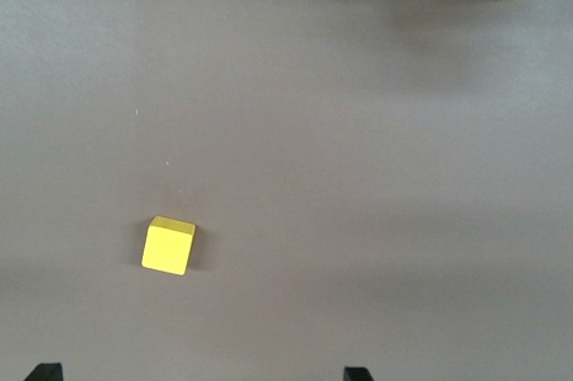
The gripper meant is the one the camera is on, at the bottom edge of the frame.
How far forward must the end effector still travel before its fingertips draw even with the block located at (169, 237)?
36.9 cm
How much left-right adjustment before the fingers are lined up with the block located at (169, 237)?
left: 6.4 cm
